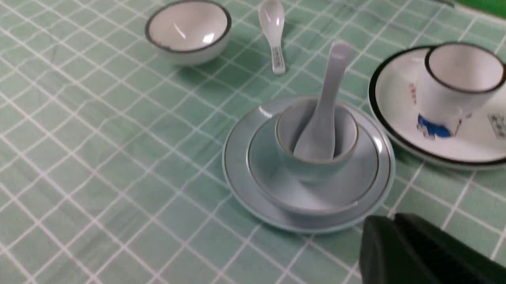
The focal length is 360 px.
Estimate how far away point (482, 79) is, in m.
0.366
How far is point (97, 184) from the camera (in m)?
0.405
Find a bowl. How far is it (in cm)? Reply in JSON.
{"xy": [187, 30], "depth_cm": 50.7}
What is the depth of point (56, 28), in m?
0.571
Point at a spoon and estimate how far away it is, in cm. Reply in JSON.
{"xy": [271, 13], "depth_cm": 53.2}
